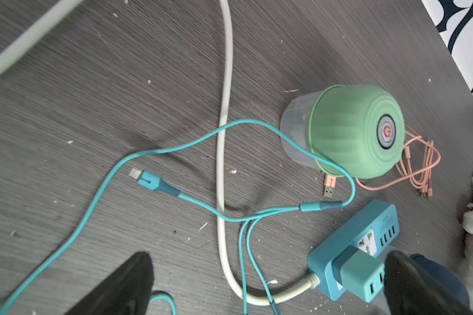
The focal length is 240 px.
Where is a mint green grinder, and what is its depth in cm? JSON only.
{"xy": [345, 123], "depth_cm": 20.6}
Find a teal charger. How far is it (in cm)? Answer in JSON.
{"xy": [348, 268], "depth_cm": 27.7}
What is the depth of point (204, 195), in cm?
23.8
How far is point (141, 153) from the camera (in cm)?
20.0
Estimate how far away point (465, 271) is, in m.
0.546
